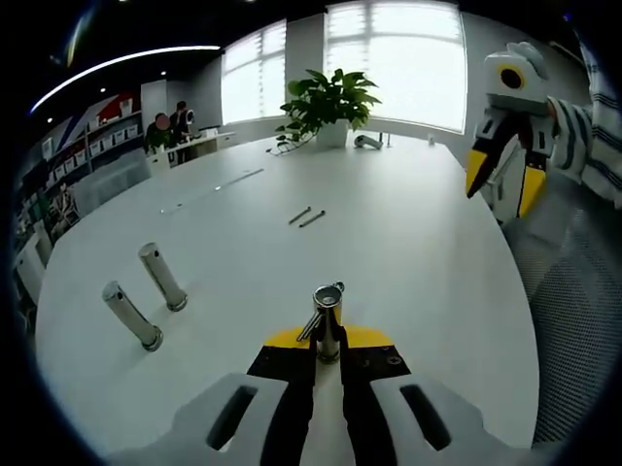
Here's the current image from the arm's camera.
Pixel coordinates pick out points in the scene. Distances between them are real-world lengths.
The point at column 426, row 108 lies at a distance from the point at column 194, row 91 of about 4.77 m.
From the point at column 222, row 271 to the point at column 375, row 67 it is 2.64 m.
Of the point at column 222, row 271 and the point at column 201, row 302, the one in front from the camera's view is the point at column 201, row 302.
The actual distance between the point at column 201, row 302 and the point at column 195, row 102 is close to 5.27 m.
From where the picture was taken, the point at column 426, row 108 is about 1.77 m away.
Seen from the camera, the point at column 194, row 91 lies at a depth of 3.15 m.
